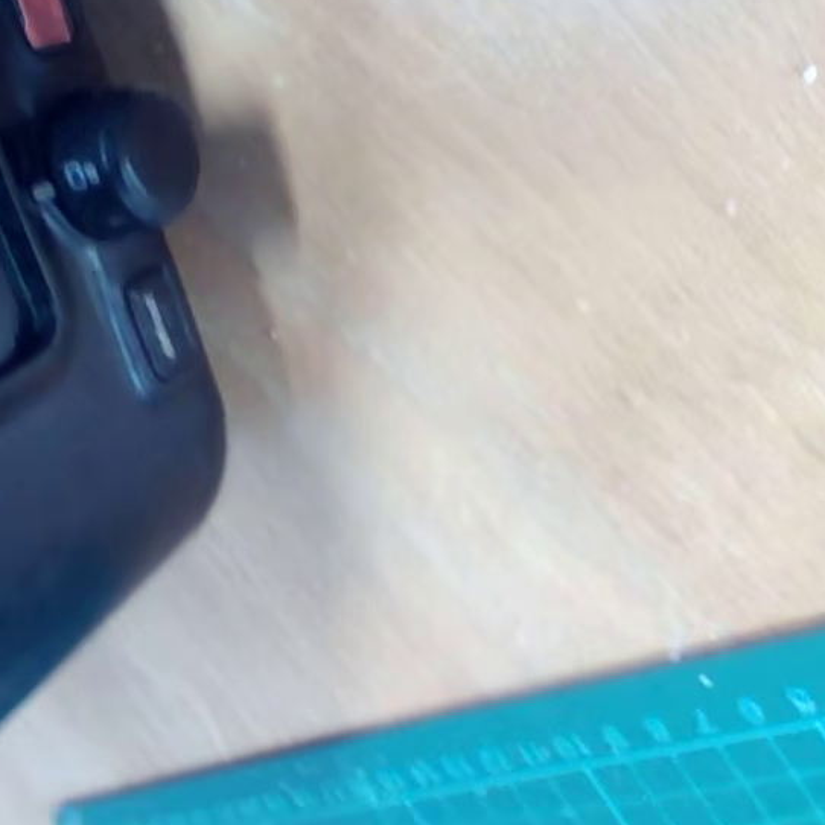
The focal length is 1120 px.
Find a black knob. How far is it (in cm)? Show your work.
Location: (119, 128)
Edges: (51, 173), (197, 149)
Apparent size = √((197 - 51)² + (173 - 149)²) = 148 px
Real size ≈ 3.8 cm
Depth = focal length · real size / apparent size = 1120 · 3.8 / 148 = 28.8 cm
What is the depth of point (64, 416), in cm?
26.6
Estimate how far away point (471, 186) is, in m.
0.295
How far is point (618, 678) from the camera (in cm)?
32.7
